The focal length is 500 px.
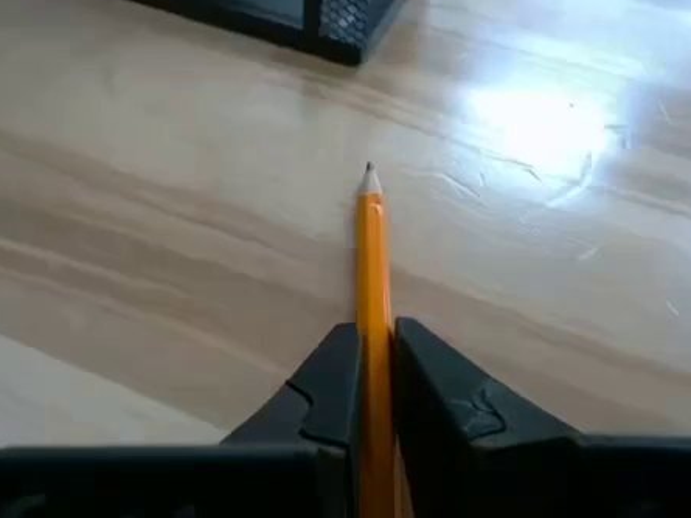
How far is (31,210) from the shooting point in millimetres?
122

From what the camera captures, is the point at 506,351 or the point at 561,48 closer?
the point at 506,351

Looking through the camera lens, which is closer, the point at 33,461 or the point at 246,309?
the point at 33,461

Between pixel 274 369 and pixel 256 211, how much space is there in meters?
0.043

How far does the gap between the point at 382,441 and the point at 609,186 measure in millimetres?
97

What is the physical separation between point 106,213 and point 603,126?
144mm

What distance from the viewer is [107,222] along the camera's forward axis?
12.2 cm

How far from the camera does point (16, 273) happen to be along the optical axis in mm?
112

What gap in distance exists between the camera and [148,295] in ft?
0.365

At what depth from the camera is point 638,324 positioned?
11.6 cm

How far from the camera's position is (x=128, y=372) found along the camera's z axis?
0.101 metres

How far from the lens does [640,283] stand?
123 millimetres

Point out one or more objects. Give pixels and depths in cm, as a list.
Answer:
- orange-yellow pencil [375,270]: 11.3 cm
- wooden table [55,208]: 12.3 cm

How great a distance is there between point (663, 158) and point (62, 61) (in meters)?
0.185

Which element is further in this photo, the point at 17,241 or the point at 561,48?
the point at 561,48

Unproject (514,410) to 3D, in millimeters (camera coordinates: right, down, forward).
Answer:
(22, 20, 68)

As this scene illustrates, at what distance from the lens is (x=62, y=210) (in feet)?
0.403

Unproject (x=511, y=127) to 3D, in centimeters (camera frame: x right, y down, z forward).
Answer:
(4.9, -3.9, 15.1)
